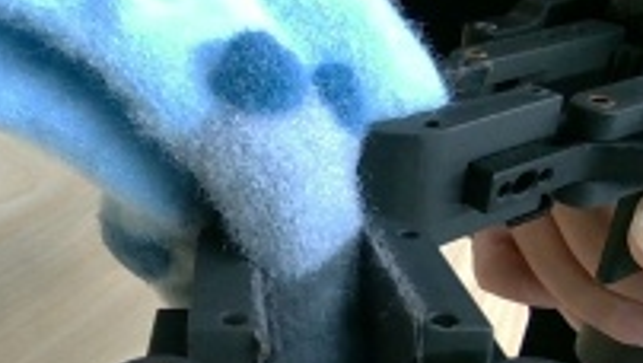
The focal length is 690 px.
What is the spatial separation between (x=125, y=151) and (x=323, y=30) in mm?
33

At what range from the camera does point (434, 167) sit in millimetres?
110

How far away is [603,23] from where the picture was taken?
184mm

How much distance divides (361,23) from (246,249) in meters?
0.04

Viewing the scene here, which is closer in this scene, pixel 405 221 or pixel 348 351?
pixel 348 351

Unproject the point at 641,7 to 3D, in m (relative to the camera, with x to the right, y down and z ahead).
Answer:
(0.077, -0.042, 0.180)

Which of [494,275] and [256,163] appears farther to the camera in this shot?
[494,275]

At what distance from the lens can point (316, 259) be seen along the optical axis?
8.6 centimetres

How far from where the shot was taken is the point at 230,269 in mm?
83

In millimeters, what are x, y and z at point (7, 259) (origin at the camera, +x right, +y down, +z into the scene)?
(-94, 23, 198)

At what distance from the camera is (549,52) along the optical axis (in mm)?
166

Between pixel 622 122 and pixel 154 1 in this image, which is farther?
pixel 622 122

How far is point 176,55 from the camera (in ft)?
0.27

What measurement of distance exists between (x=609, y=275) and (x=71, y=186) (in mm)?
166

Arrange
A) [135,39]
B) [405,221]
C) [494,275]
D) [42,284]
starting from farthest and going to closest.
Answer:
[494,275] → [42,284] → [405,221] → [135,39]

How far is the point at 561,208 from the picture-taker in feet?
0.64

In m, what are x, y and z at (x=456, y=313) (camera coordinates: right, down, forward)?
(0.013, 0.013, 0.070)

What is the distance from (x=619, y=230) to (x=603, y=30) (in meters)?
0.05

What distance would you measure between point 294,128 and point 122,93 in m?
0.02

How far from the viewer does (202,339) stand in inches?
2.67

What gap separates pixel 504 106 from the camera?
5.07 inches

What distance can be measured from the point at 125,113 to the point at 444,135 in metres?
0.05

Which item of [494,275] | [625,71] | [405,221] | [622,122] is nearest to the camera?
[405,221]
